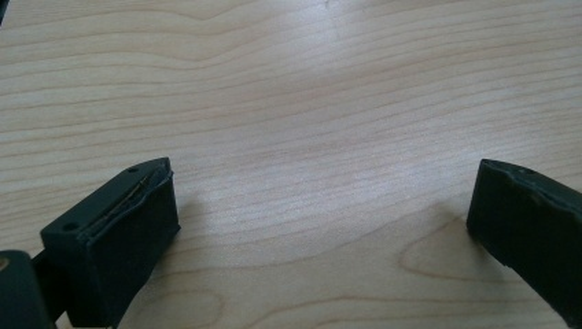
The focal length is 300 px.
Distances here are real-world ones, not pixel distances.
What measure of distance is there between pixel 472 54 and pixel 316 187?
9.0cm

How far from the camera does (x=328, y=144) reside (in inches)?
4.24

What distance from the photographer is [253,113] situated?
0.113 metres

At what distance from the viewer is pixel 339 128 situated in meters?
0.111

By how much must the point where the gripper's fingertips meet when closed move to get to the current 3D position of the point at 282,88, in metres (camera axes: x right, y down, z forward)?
(-0.013, -0.032, 0.006)

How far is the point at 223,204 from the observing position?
0.099 meters

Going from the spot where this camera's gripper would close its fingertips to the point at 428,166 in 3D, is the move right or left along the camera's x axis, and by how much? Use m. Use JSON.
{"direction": "right", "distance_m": 0.039}

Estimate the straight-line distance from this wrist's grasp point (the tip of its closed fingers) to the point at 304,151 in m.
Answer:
0.010

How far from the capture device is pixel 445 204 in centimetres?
9.9

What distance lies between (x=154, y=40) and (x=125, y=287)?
0.105 metres

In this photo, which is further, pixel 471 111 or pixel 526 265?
pixel 471 111

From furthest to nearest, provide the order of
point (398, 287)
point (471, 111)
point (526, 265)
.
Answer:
point (471, 111), point (398, 287), point (526, 265)

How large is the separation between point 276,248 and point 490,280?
0.215 ft

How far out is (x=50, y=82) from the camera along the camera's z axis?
11.9 cm

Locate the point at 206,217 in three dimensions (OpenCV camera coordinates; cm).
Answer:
(-2.8, 1.7, 9.7)

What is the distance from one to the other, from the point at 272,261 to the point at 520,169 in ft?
0.234

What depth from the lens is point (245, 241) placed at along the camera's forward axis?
0.310 feet

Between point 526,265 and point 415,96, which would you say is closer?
point 526,265

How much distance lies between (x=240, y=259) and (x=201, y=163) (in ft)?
0.119

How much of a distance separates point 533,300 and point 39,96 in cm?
18.6

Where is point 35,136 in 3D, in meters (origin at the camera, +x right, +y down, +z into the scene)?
(-0.095, -0.011, 0.110)

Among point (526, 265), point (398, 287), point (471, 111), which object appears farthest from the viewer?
point (471, 111)

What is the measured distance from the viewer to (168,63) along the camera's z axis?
123 mm

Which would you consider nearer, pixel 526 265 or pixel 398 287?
pixel 526 265

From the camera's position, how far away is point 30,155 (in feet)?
0.349

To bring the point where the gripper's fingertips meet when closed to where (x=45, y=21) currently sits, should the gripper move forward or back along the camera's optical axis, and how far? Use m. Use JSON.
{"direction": "forward", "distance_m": 0.022}

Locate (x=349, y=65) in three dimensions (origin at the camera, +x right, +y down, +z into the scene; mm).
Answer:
(24, -41, 122)
